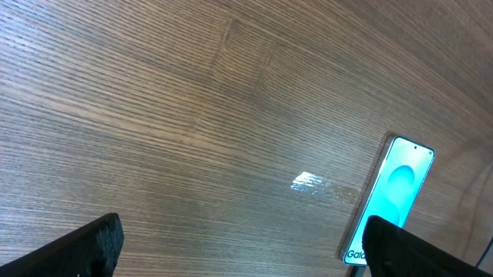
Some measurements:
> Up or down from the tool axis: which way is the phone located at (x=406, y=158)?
down
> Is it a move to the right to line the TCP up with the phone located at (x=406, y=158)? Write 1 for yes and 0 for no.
1
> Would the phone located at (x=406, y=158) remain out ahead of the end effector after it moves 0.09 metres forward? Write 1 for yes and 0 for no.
1
